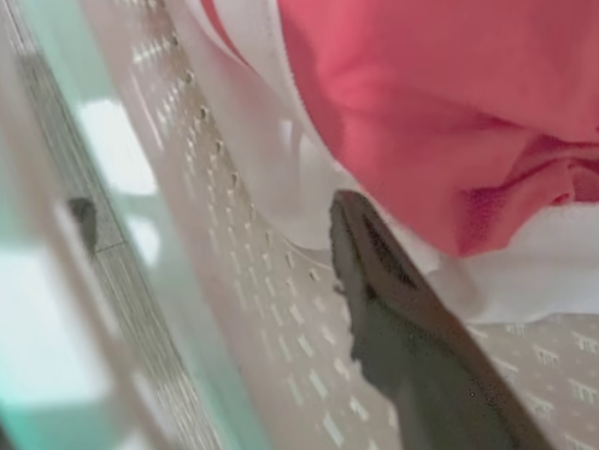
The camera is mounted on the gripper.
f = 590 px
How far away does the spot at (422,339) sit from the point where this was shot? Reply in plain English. Its depth is about 7.8 cm.
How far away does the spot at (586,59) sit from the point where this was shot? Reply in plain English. Its depth is about 13.7 cm.
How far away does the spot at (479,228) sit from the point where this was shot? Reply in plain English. Its depth is about 15.4 cm.
